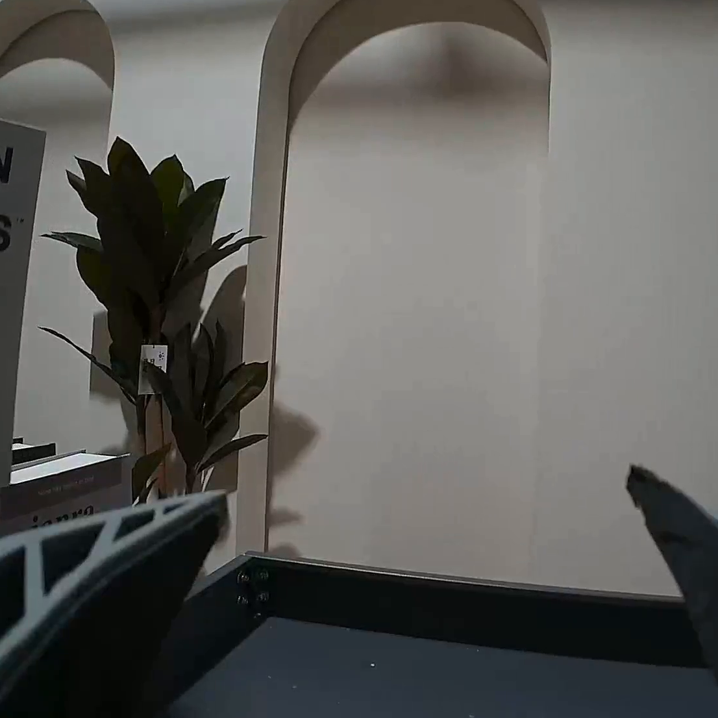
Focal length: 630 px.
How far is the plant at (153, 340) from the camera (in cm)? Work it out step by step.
True span ~ 73.7 cm
Opposite edges: (141, 160), (162, 466)
Span in the image = sqrt((162 - 141)**2 + (466 - 160)**2) = 307 px
Distance from the camera = focal length * true span / span in the image = 630 * 73.7 / 307 = 151.2 cm
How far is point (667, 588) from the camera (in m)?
1.476
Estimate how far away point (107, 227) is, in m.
1.440
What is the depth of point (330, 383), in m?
1.854
